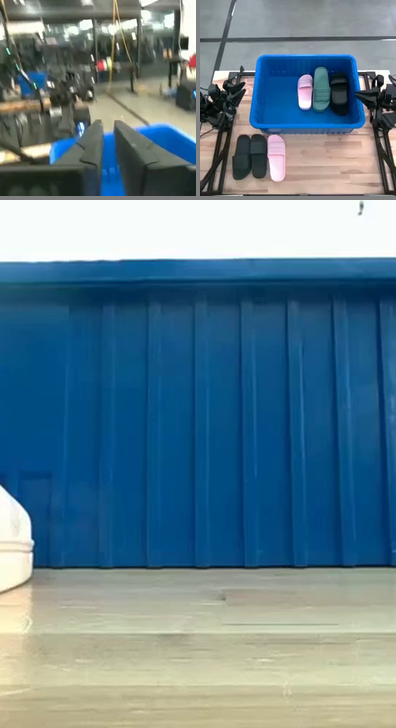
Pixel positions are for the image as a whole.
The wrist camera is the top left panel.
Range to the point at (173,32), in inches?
194.5 in
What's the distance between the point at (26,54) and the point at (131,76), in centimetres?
274.2 cm
